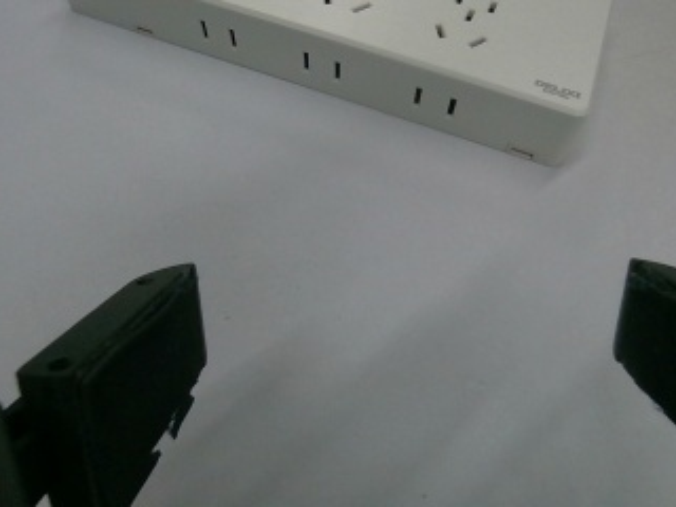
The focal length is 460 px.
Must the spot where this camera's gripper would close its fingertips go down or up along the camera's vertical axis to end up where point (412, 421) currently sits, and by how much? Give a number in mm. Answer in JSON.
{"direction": "down", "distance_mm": 36}

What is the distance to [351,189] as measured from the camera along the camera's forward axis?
156mm

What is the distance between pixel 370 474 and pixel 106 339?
74 millimetres

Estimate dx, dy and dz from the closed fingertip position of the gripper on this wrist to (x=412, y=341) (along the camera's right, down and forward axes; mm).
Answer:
(6, 17, 16)

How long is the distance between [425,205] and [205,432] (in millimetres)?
94

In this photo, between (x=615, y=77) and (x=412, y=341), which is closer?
(x=412, y=341)

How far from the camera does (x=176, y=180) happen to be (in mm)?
157

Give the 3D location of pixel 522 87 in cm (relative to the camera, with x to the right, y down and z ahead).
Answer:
(6.0, -5.4, 14.6)

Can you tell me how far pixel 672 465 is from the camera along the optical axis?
11.2cm

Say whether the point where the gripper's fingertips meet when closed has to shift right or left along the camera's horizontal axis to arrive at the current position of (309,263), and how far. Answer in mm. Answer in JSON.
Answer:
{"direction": "left", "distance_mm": 24}

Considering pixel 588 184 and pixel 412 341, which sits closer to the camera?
pixel 412 341

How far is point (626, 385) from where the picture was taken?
12.2 cm

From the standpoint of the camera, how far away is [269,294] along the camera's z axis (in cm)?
13.6

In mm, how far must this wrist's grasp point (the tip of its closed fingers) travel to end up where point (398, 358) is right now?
25

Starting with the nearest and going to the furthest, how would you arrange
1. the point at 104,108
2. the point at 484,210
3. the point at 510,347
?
the point at 510,347 → the point at 484,210 → the point at 104,108

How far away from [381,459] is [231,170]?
0.104 metres

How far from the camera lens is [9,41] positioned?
193mm

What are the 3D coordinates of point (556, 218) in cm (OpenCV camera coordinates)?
(7.4, -1.2, 15.0)

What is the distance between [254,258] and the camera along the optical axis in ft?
0.466

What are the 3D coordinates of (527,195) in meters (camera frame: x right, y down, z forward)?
(0.065, -0.020, 0.155)

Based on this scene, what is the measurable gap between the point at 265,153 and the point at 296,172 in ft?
0.047

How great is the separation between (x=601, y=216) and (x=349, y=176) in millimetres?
87

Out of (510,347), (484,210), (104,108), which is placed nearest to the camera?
(510,347)

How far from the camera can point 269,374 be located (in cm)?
12.4

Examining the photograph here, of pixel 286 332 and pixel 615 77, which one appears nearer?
pixel 286 332

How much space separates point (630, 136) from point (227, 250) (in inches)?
6.11

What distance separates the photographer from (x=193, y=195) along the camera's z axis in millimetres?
154
